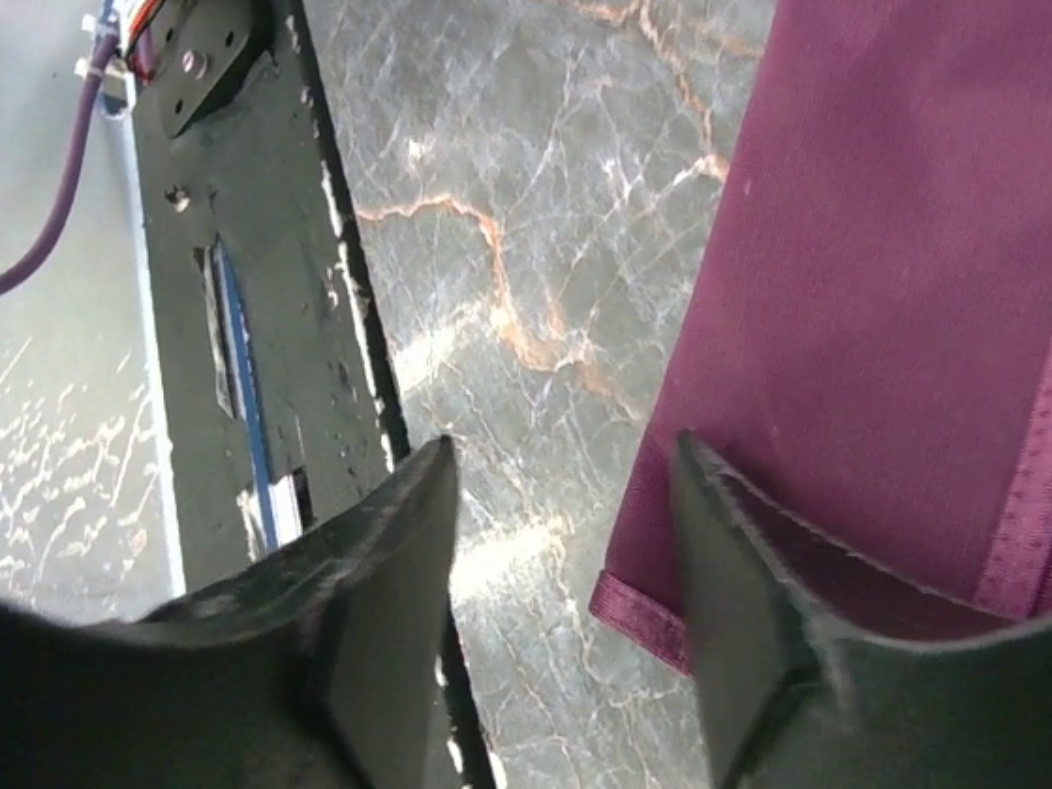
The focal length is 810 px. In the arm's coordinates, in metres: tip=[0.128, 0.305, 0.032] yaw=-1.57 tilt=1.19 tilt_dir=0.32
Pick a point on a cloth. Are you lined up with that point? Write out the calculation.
Cloth: at (1022, 355)
Going straight down, the gripper lands at: (638, 462)
Offset right in the image ≈ 0.073 m
Offset up in the image ≈ 0.013 m
Image right, in the arm's axes = (cos(yaw), sin(yaw)) = (cos(-1.57), sin(-1.57)) = (0.001, -1.000)
Image up, in the arm's axes = (-sin(yaw), cos(yaw)) = (1.000, 0.001)
Move = offset right · image right + offset up · image up = 0.073 · (0.001, -1.000) + 0.013 · (1.000, 0.001) = (0.013, -0.073) m
New position = tip + move = (0.128, 0.305) + (0.013, -0.073) = (0.141, 0.232) m
Distance to move = √(0.013² + (-0.073)²) = 0.074 m
Lined up (within 0.02 m)? 0.074 ≥ 0.02, so no
